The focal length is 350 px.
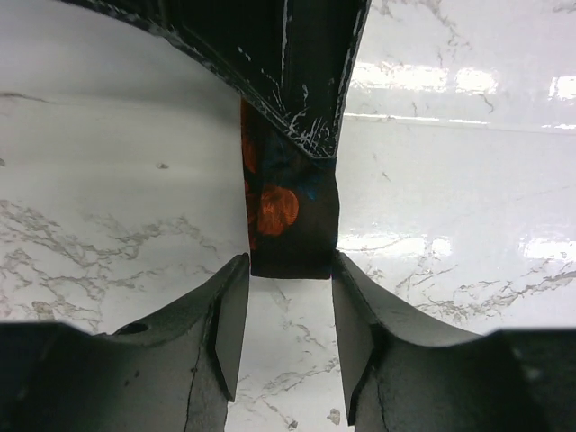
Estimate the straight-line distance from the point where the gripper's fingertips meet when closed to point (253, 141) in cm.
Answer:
5.7

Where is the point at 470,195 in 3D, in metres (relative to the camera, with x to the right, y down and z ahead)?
(0.092, -0.011, 0.183)

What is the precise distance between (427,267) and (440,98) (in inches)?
3.43

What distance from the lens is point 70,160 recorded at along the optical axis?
0.17 m

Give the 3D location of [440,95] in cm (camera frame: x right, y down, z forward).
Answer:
(7.2, -6.0, 17.2)

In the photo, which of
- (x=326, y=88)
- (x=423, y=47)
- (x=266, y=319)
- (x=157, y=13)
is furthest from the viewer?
(x=266, y=319)

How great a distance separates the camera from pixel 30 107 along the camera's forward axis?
16.6 centimetres

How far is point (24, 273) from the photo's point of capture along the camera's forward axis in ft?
0.59

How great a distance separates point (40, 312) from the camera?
186mm

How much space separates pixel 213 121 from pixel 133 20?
0.236 ft

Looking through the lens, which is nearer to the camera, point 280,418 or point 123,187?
point 123,187

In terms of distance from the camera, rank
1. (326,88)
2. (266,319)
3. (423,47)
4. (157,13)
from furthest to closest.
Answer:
(266,319), (423,47), (326,88), (157,13)

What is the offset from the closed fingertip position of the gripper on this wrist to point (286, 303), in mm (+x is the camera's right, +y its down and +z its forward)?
(-2, 28, 41)

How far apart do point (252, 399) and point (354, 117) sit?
0.539ft

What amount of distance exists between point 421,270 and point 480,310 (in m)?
0.04

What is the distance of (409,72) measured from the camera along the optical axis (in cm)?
17.0

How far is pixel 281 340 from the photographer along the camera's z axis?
0.638 ft

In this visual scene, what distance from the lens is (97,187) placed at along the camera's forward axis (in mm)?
174

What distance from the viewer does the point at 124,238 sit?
180 mm

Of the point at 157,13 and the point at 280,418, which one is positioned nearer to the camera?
the point at 157,13

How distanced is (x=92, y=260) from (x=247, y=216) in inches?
3.30

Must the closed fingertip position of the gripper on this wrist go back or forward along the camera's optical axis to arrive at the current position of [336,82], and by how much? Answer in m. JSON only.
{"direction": "back", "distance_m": 0.019}

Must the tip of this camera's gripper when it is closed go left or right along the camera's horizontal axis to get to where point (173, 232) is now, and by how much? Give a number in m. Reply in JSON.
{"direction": "left", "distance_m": 0.060}

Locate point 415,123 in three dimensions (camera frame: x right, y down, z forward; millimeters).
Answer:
(60, -47, 175)

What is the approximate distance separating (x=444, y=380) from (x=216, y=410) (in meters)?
0.06

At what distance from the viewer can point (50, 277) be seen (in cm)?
18.2
